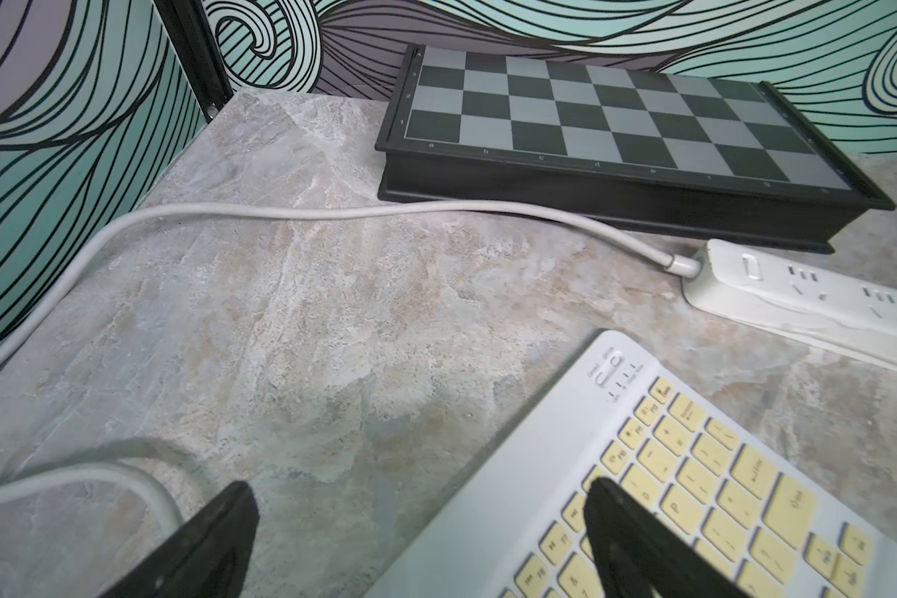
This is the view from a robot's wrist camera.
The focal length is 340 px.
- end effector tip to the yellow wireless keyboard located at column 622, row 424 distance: 13.7 centimetres
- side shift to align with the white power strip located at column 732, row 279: right: 19.6 centimetres
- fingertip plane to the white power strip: 13.1 centimetres
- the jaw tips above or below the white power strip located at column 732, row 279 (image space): below
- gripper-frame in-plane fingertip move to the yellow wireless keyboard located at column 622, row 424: right: 10.9 centimetres and down: 4.6 centimetres
